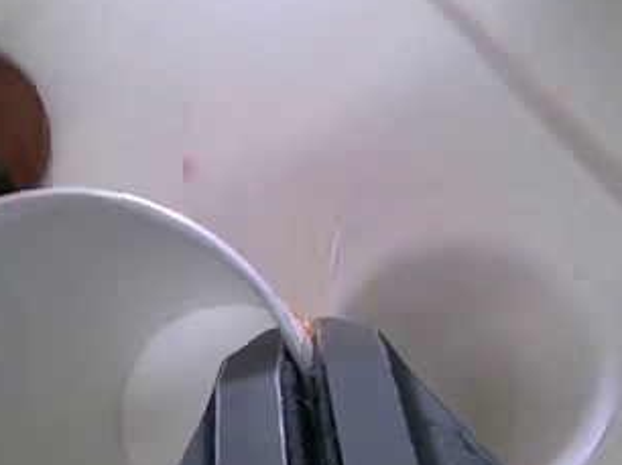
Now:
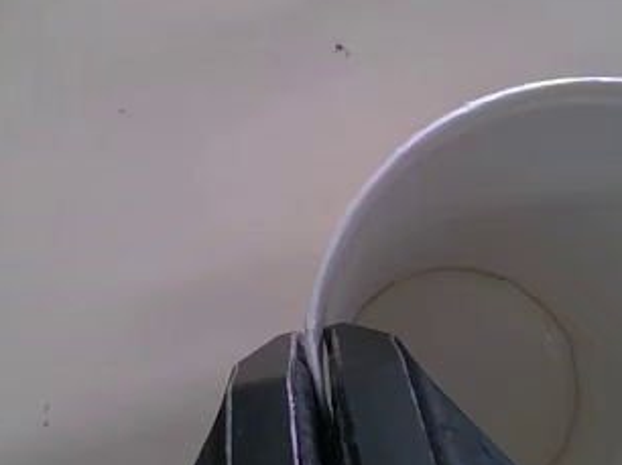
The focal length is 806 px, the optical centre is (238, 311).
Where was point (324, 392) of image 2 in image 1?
on the gripper
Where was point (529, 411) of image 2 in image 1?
hidden
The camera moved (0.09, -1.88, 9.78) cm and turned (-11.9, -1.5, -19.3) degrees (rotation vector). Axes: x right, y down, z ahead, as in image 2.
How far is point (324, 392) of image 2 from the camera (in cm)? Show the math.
Match in image 1: it moves with the camera, so can't triangulate
Depth by eye ≈ 8.3 cm
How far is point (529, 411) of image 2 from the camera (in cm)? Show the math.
Match in image 1: hidden, so can't triangulate
Depth by eye ≈ 15.0 cm
